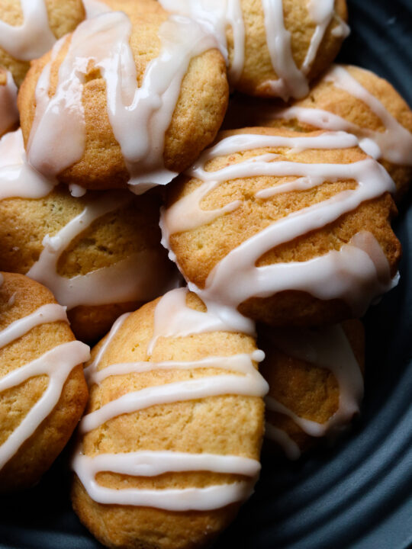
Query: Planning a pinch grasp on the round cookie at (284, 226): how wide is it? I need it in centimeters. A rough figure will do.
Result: 6 centimeters
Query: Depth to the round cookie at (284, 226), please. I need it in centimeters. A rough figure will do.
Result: 24 centimeters
